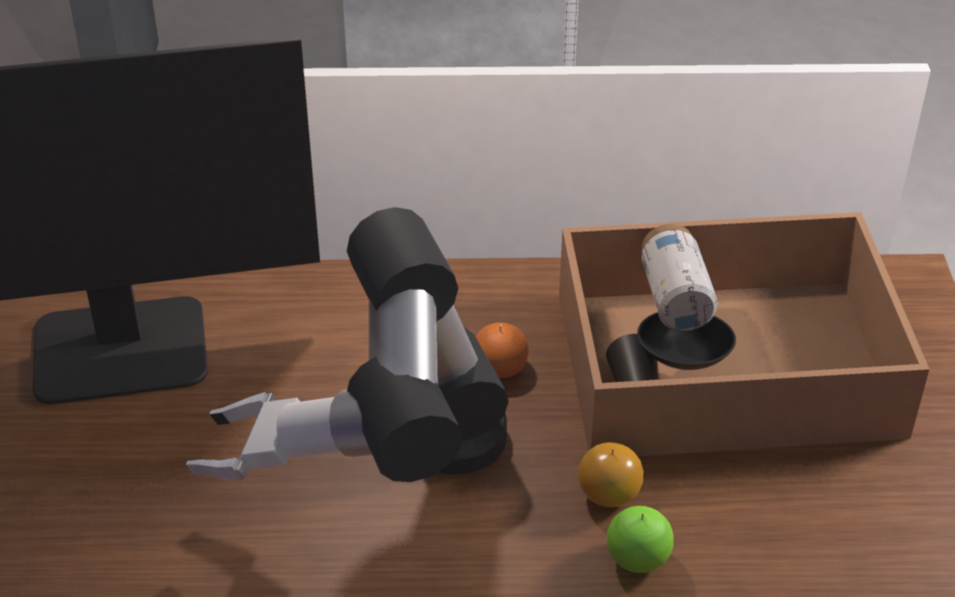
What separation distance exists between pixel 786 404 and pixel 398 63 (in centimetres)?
183.5

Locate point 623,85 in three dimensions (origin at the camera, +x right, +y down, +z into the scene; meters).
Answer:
(0.214, -0.313, 2.286)

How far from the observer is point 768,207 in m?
2.443

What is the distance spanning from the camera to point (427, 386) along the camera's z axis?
1.620m

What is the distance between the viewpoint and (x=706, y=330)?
198.2cm

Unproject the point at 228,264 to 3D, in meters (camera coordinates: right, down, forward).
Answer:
(-0.315, -0.043, 1.971)

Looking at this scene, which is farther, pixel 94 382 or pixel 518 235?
pixel 518 235

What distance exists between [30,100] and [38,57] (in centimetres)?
232.5

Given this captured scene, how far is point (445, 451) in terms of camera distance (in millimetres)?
1624

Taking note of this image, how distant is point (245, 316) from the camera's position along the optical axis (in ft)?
6.856

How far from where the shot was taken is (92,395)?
196.6cm

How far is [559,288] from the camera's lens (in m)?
2.105

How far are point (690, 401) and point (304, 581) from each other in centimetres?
49.7

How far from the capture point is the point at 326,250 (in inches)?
97.86

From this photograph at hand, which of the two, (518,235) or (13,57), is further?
(13,57)

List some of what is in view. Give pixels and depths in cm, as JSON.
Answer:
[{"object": "monitor", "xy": [148, 201], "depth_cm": 188.3}, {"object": "jar", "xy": [678, 277], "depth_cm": 192.5}]

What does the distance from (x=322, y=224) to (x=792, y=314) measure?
2.529 ft

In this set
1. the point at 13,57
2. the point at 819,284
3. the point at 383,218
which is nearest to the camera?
the point at 383,218
